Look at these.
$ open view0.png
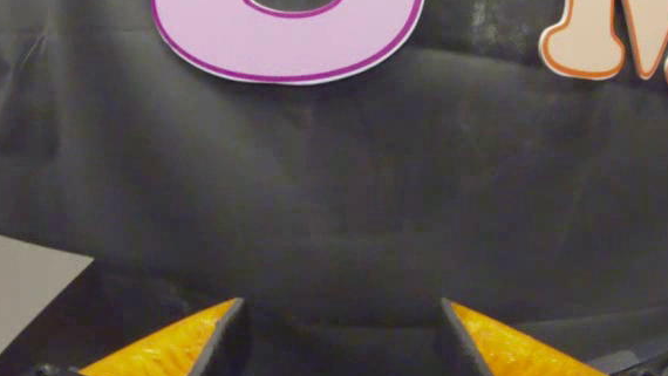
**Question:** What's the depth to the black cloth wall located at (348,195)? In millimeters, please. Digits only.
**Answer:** 381

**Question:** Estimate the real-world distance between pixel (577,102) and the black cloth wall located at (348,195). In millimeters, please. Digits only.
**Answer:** 254

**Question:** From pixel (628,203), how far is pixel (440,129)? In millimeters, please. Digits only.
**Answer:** 269

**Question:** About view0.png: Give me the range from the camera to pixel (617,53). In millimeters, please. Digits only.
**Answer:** 265

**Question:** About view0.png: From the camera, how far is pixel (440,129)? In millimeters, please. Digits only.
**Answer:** 340

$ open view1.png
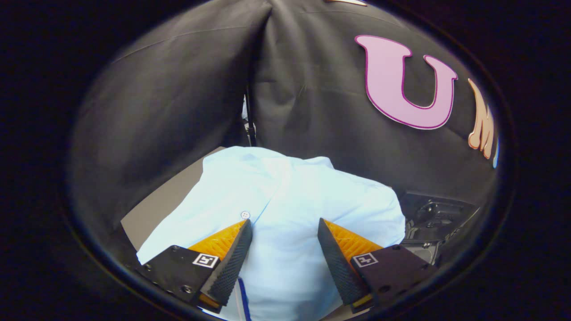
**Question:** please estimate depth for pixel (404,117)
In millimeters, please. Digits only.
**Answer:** 286

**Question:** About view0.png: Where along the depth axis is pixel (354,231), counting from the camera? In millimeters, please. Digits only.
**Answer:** 398

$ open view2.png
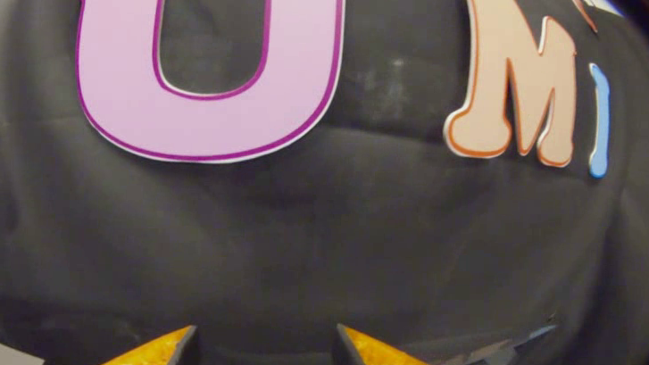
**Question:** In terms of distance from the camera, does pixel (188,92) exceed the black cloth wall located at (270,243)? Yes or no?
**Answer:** no

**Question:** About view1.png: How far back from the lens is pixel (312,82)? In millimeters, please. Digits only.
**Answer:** 343

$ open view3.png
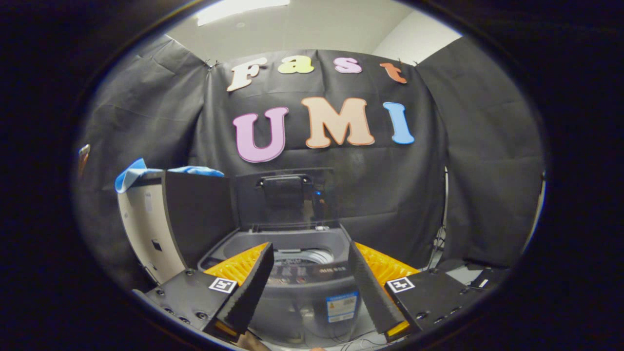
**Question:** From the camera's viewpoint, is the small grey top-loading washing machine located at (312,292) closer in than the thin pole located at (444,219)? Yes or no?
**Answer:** yes

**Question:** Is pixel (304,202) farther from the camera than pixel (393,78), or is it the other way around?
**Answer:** pixel (393,78)

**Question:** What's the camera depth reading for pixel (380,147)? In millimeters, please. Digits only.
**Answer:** 722

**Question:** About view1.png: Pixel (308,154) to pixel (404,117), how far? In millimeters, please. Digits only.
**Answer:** 363

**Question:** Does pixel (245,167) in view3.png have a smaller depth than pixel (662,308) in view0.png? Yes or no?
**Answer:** no

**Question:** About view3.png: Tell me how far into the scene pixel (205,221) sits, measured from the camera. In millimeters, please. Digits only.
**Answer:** 338

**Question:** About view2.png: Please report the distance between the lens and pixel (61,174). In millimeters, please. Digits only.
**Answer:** 242

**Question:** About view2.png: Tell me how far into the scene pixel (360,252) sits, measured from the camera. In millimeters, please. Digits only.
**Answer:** 325

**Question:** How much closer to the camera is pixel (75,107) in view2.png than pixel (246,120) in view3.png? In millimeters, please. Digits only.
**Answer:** 494

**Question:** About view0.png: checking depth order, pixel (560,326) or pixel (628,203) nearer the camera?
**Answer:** pixel (628,203)

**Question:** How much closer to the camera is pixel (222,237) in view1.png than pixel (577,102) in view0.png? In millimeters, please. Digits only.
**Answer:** 209

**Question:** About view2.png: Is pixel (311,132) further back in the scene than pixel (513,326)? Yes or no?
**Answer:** no

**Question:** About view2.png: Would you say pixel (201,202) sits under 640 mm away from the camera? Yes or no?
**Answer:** yes

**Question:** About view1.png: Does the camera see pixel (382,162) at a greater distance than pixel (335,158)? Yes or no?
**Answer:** no

